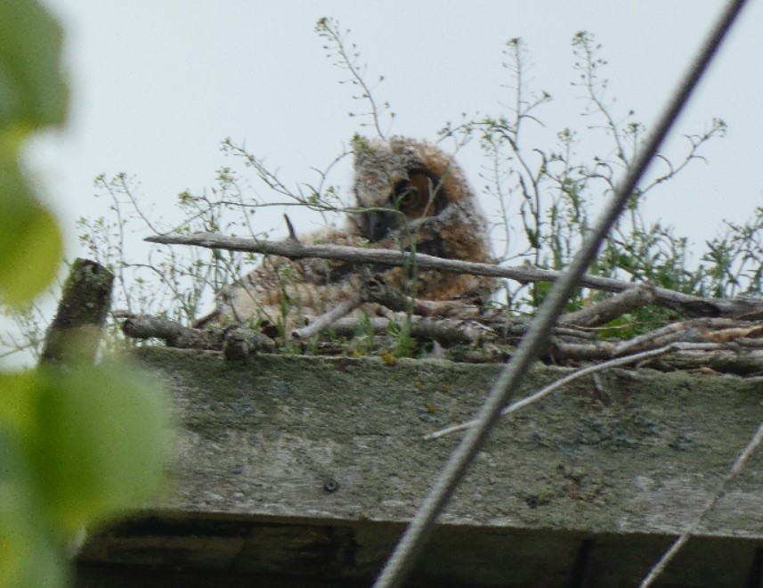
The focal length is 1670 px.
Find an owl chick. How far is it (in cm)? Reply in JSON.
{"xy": [379, 219], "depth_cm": 238.0}
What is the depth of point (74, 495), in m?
0.48
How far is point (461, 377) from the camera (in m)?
1.04
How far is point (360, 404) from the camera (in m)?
1.02
